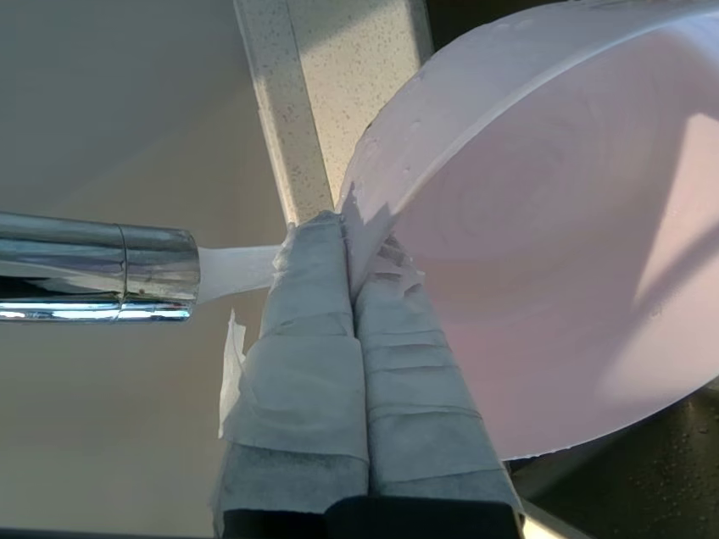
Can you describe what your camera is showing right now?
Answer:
My wrapped gripper fingers are pinching the rim of a wet, pale pink bowl beside a shiny metal faucet, next to a speckled countertop.
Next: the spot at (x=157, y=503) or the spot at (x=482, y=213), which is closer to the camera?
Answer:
spot at (x=482, y=213)
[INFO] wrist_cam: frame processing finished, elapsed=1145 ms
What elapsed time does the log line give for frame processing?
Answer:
The log gives an elapsed time of 1145 ms.
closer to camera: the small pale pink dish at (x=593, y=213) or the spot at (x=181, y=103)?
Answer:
small pale pink dish at (x=593, y=213)
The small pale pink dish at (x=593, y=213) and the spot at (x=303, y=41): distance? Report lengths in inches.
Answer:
13.8
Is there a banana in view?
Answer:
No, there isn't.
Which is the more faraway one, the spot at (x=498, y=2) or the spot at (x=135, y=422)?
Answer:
spot at (x=135, y=422)
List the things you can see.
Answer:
Pink bowl, chrome faucet, speckled countertop, gripper fingers
